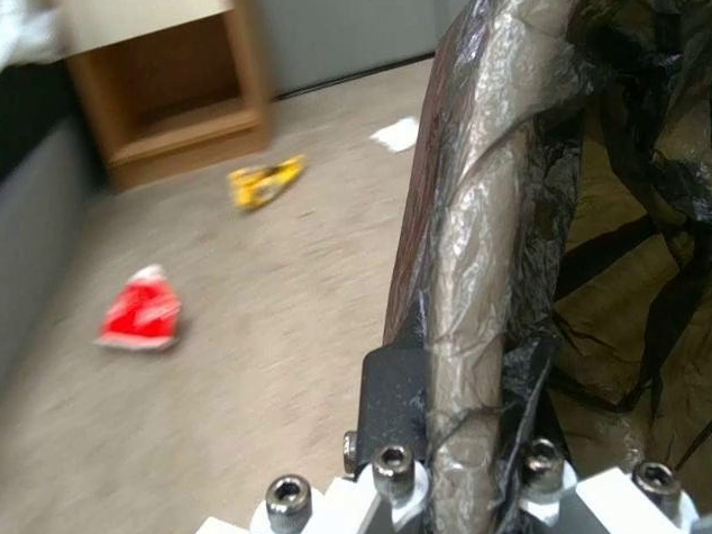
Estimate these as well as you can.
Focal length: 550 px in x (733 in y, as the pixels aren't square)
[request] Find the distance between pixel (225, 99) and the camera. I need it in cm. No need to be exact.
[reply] ~146cm
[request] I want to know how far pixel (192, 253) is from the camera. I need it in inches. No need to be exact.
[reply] ~41in
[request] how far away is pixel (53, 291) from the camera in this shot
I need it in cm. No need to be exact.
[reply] ~102cm
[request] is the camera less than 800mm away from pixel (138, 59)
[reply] No
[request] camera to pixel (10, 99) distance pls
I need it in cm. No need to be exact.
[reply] ~100cm
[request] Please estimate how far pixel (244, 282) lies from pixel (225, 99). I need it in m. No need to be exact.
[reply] ~0.64m
